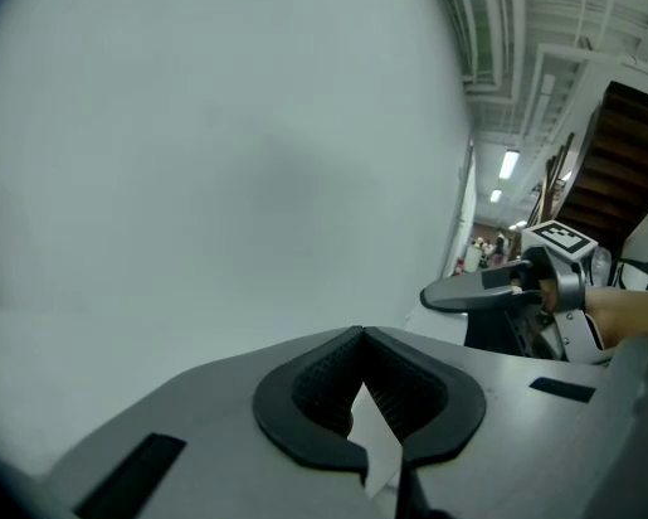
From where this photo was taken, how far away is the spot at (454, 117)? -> The spot at (454, 117) sits 99.3 cm from the camera.
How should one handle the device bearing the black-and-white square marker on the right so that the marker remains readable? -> One should hold the device by its handle and keep fingers away from the marker's printed face so that it is neither covered nor smudged.
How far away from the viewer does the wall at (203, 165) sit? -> From the look of it, the wall at (203, 165) is 23.9 cm from the camera.
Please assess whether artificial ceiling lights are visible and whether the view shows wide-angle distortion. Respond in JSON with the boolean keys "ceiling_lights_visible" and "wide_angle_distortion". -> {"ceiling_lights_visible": true, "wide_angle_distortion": true}
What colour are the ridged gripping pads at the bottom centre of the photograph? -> The ridged gripping pads are black.
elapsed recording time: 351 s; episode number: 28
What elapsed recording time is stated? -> 351 s
